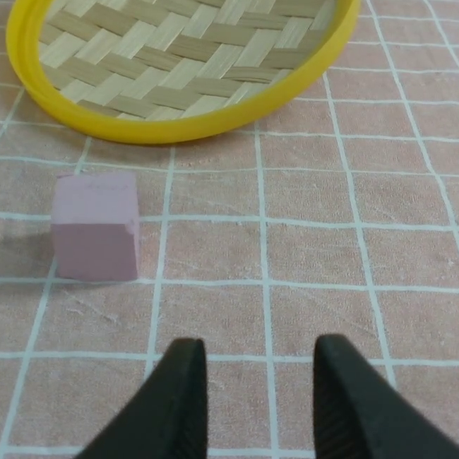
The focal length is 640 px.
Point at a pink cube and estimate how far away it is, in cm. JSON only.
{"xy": [95, 230], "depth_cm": 26.5}
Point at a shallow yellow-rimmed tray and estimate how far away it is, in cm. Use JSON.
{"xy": [167, 43], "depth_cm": 42.0}
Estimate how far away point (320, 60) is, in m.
0.355
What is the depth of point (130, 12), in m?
0.440
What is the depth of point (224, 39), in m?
0.409
